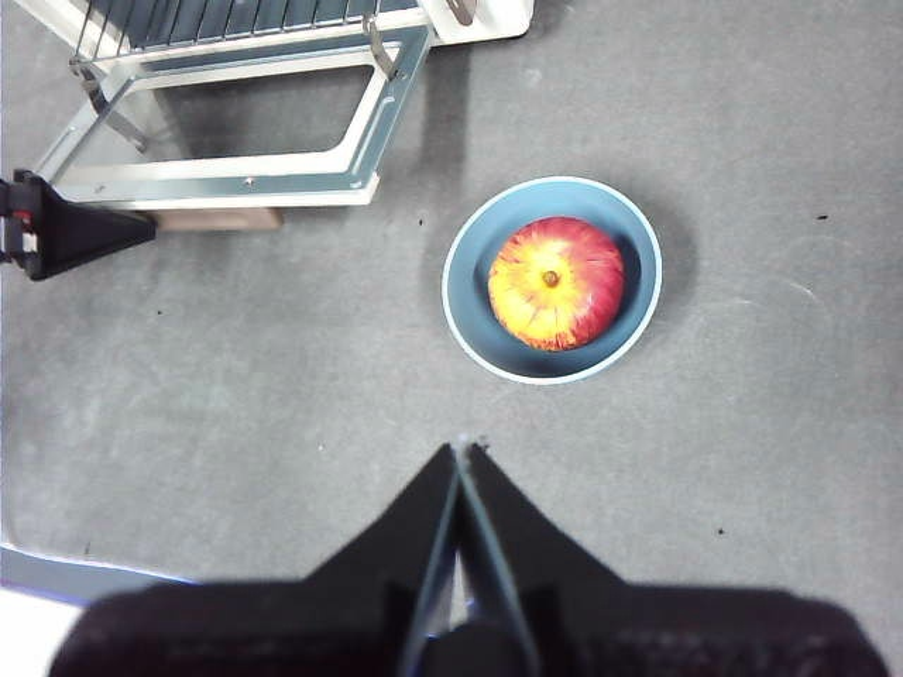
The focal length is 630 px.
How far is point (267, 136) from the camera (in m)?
0.508
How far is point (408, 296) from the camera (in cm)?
43.5
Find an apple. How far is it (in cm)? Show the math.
Location: (556, 274)
Endpoints: (488, 283), (622, 283)
Span in the image = 622 − 488 = 134 px
Actual span ≈ 7.2 cm
Distance = focal length × actual span / span in the image = 630 × 7.2 / 134 = 33.9 cm
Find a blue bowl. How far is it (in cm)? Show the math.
Location: (556, 196)
Endpoints: (443, 279), (661, 279)
Span in the image = 661 − 443 = 218 px
Actual span ≈ 12.0 cm
Distance = focal length × actual span / span in the image = 630 × 12.0 / 218 = 34.7 cm
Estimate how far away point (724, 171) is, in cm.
39.6
